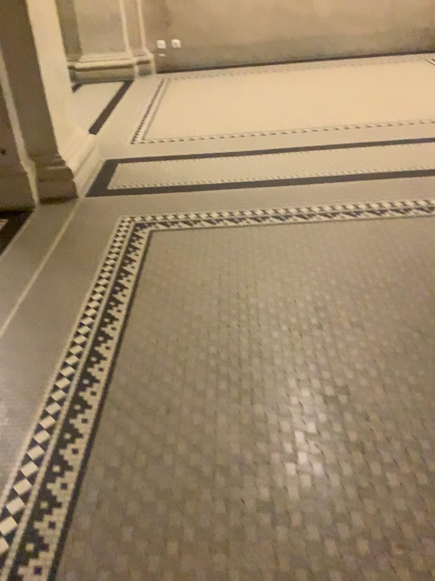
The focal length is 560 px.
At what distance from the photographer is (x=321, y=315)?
87.2 inches

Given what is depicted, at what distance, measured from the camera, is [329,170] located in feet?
11.6

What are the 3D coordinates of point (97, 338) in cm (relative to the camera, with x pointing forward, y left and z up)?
(216, 46, -19)

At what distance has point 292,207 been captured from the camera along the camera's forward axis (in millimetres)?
3088

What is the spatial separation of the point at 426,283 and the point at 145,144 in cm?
260

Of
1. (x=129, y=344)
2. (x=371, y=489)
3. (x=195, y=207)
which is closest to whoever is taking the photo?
(x=371, y=489)

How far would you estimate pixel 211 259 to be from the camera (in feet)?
8.65

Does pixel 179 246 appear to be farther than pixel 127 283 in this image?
Yes

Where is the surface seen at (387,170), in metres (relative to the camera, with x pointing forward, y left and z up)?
(3.46, -1.06, 0.75)

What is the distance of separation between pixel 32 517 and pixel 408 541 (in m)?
0.97

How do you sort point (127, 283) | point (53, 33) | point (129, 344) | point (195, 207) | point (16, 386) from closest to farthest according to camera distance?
point (16, 386), point (129, 344), point (127, 283), point (195, 207), point (53, 33)

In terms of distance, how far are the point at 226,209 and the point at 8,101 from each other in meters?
1.41

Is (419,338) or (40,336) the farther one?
(40,336)

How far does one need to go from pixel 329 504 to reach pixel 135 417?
655 mm

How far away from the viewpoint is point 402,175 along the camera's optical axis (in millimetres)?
3379

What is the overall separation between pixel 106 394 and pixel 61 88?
2.42 meters

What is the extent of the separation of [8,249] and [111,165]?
50.0 inches

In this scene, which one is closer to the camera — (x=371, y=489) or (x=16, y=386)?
(x=371, y=489)

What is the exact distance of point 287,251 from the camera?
8.72ft

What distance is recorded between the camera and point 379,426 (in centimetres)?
171

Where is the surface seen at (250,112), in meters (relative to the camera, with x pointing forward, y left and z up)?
(4.71, -0.28, 1.52)

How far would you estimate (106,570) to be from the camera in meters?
1.37

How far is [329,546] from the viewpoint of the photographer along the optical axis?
139 centimetres
